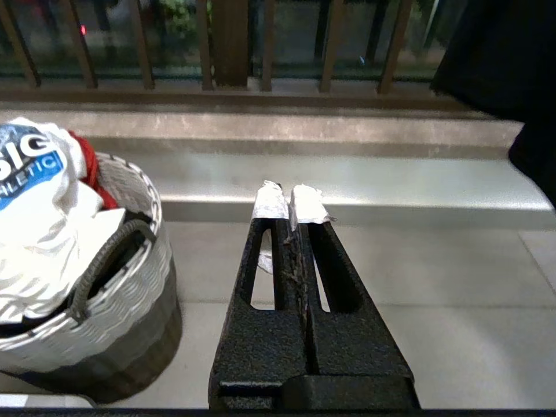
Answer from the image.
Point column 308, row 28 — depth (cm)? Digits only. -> 77.4
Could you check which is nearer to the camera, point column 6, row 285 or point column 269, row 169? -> point column 6, row 285
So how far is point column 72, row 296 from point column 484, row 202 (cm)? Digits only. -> 95.7
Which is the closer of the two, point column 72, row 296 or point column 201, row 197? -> point column 72, row 296
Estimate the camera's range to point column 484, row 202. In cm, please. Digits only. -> 98.7
